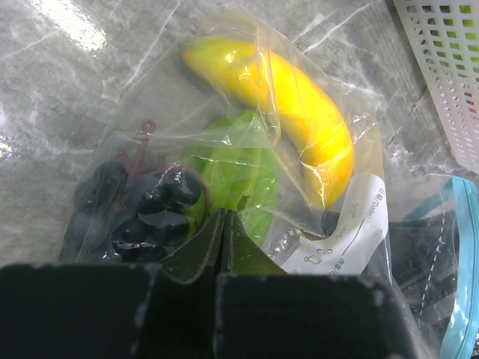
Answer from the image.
If someone pokes the right side of the teal zip strip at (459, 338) from the camera's perspective, does it slide farther or closer with respect to the yellow banana?
[a] farther [b] closer
[b] closer
For a person standing opposite the camera and facing it, which side of the yellow banana is the teal zip strip on from their point of view, left or right?
[a] right [b] left
[b] left
Scanning the photo from top to bottom, do you reach the teal zip strip after the yellow banana?
[a] no [b] yes
[b] yes
